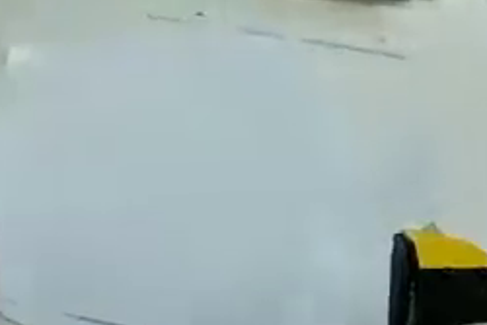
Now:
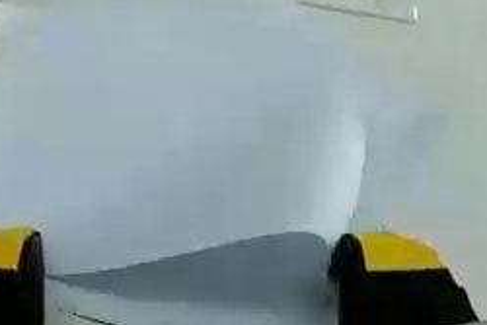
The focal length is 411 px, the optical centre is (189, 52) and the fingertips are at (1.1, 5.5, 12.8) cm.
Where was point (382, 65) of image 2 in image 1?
[381, 102]
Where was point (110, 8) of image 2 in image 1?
[118, 45]
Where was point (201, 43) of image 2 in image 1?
[205, 83]
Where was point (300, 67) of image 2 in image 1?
[301, 106]
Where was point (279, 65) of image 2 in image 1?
[280, 104]
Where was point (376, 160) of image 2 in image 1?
[378, 195]
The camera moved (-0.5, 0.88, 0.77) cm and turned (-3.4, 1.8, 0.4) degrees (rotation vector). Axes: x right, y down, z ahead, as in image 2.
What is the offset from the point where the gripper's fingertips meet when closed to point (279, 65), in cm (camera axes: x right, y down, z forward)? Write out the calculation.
Match in image 1: (280, 104)
Lens distortion: small
Corrected for the turn = (280, 104) rotated by (3.4, -1.8, -0.4) degrees = (266, 79)
Parallax in y = 79 - 65 = 14 px
Pixels from centre = 79 - 52 = 27 px
Depth = (focal length * move down - pixels from centre * move ahead) / parallax = (411 * 0.88 - 27 * 0.77) / 14 = (361.68 - 20.79) / 14 = 340.89 / 14 = 24.3 cm
Right of the camera = (x - centre x) * depth / focal length = (279 - 189) * 24.3 / 411 = 5.3 cm
Down from the camera = (y - centre y) * depth / focal length = (65 - 52) * 24.3 / 411 = 0.8 cm
From the fingertips = (right, down, depth) - fingertips = (5.3, 0.8, 24.3) - (1.1, 5.5, 12.8) = (4.2, -4.7, 11.5) cm
If I closed now, would that point be between the fingertips? no
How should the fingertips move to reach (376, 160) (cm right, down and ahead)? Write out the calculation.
Match in image 1: (378, 195)
Lens distortion: too large to triangulate
Depth by eye: about 15.8 cm
Right of the camera: about 8.0 cm
Down from the camera: about 4.6 cm
From the fingertips = (right, down, depth) - fingertips = (8.0, 4.6, 15.8) - (1.1, 5.5, 12.8) = (6.9, -0.9, 3.0) cm
If I closed now, would that point be between the fingertips? no
